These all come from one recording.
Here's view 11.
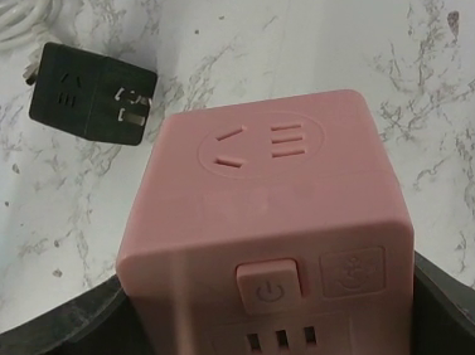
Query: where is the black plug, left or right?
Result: left
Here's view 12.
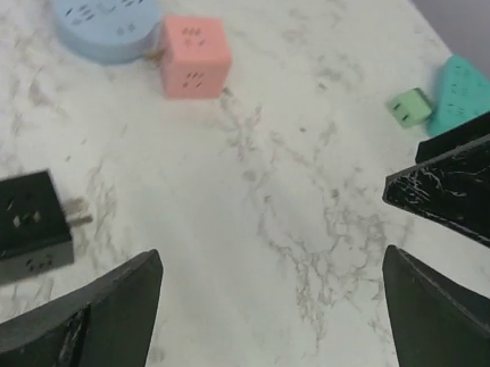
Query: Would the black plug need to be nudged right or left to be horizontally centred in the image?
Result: right
